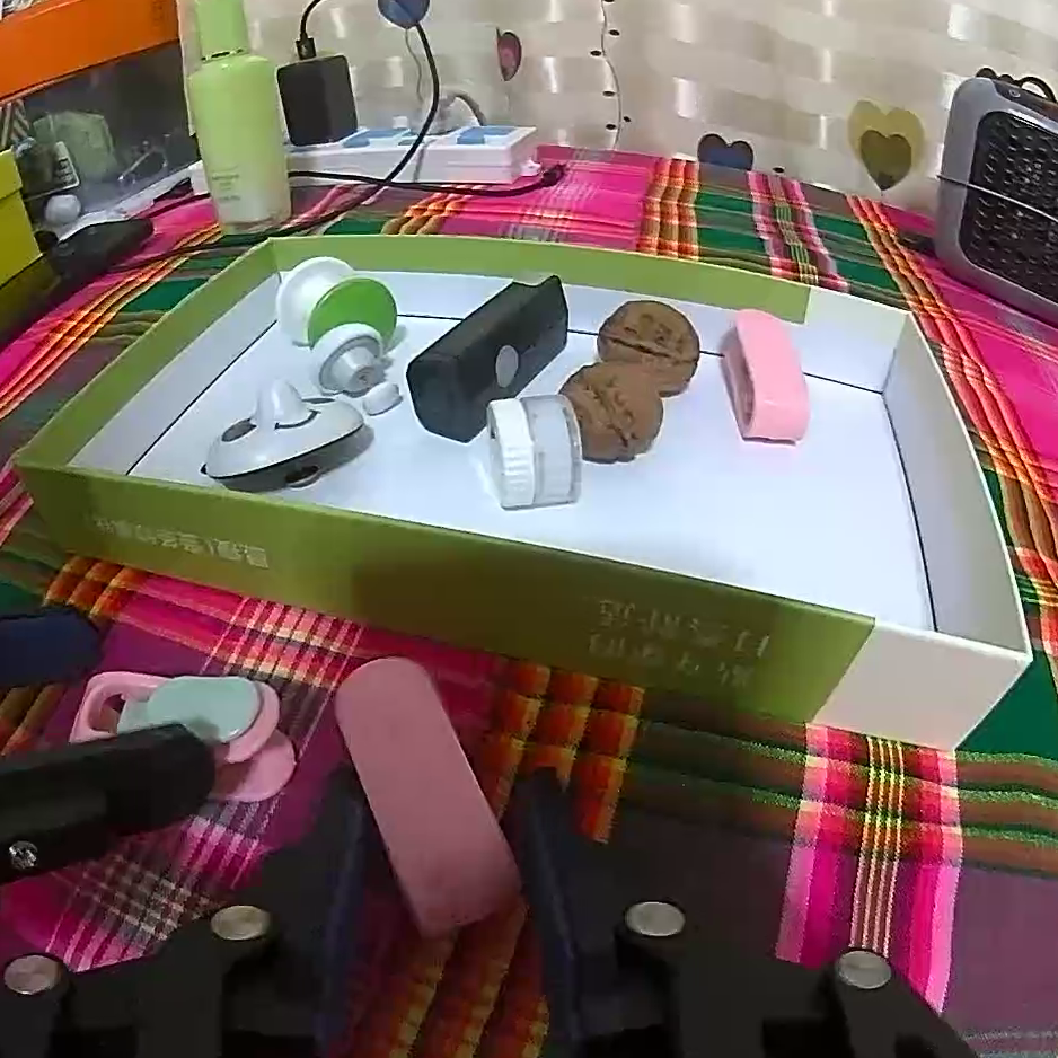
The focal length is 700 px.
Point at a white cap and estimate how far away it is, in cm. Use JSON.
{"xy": [532, 456], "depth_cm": 15.8}
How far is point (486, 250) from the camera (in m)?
0.218
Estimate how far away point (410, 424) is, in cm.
20.5
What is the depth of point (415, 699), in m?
0.117
